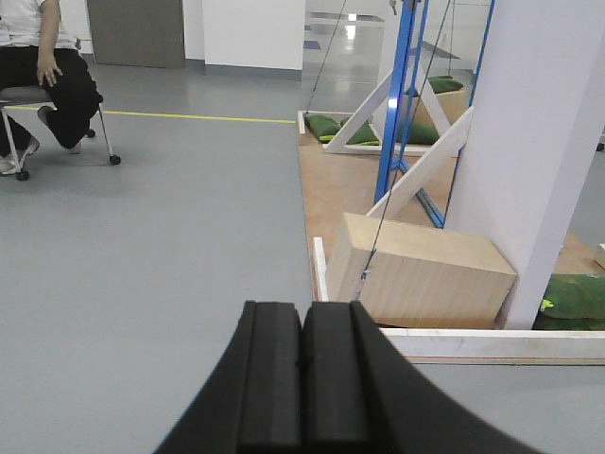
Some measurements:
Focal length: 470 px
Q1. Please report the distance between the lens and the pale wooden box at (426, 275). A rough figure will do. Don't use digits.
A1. One hundred thirty-five centimetres

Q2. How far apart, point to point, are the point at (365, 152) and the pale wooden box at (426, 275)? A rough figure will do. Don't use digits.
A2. One hundred sixty-eight centimetres

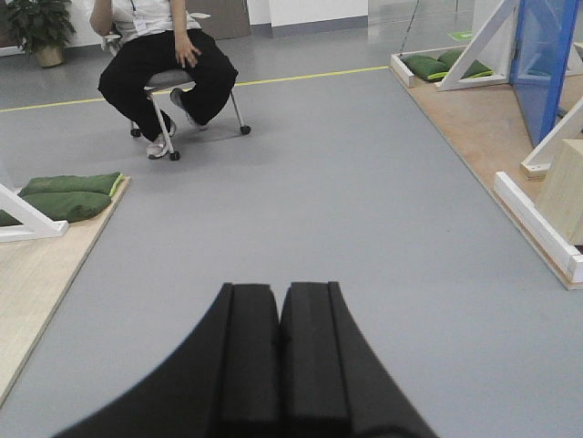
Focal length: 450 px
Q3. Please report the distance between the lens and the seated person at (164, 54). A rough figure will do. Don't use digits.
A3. Two hundred thirteen centimetres

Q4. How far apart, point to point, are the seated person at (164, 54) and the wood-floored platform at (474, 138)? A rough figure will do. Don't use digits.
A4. One hundred fifty-one centimetres

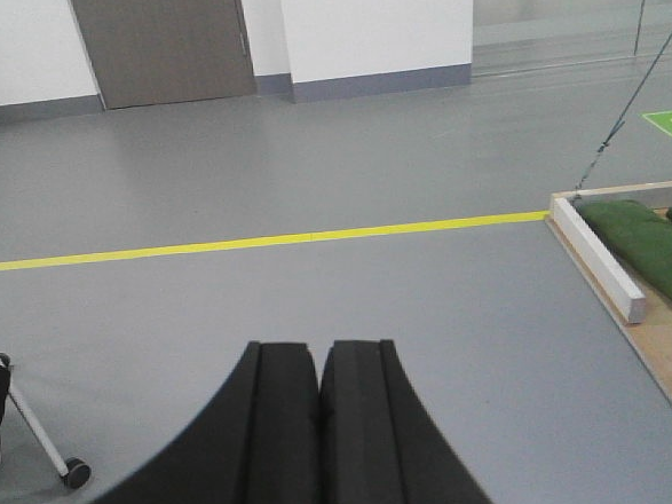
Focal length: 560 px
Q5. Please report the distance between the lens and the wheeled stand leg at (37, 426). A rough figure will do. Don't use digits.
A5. One hundred nine centimetres

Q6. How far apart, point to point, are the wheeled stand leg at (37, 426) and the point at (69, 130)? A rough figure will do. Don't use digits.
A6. Two hundred forty-six centimetres

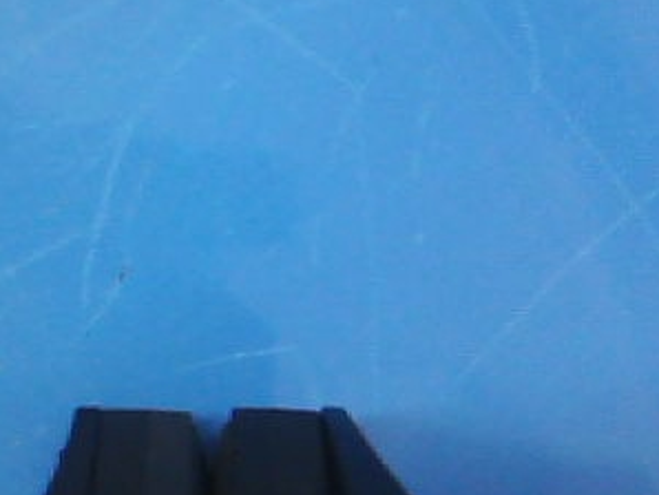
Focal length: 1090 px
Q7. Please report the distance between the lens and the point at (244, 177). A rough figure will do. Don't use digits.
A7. Twelve centimetres

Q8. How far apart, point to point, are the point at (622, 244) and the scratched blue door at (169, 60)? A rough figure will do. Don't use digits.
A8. Six centimetres

